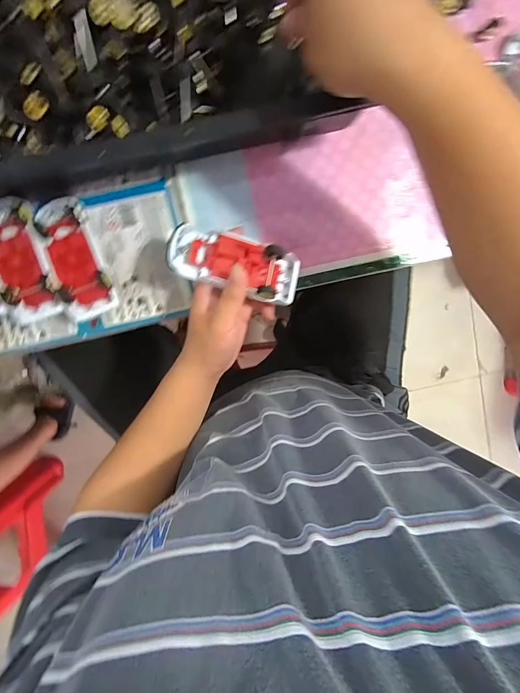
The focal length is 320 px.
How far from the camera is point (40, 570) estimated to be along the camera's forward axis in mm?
301

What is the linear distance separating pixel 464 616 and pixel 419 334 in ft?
3.912

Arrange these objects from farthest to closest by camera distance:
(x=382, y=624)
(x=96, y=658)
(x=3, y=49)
(x=3, y=49), (x=96, y=658), (x=382, y=624)

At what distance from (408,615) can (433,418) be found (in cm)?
116.6

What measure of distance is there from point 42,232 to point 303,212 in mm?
290

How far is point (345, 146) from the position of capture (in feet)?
1.213

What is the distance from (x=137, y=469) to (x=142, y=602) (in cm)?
16.0

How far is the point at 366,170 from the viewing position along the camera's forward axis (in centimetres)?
37.0

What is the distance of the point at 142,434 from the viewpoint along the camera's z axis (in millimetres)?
354

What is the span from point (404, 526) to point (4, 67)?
0.471 metres

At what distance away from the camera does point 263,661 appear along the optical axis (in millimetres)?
158

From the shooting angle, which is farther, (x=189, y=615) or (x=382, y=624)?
(x=189, y=615)

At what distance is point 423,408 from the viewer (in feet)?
3.936

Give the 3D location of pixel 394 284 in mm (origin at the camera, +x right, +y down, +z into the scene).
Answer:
(213, -98, 512)

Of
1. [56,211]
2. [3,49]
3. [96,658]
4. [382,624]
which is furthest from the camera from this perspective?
[56,211]

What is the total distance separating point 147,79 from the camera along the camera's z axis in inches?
11.32

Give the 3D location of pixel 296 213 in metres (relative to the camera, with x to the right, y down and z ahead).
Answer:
(0.043, -0.156, 0.378)

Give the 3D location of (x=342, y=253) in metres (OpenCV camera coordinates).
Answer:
(0.099, -0.112, 0.386)

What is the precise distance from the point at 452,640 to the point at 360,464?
10.6 cm

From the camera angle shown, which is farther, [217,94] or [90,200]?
[90,200]

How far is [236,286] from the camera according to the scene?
0.302 m

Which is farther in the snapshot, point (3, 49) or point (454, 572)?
point (3, 49)

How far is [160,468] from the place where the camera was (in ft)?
1.186
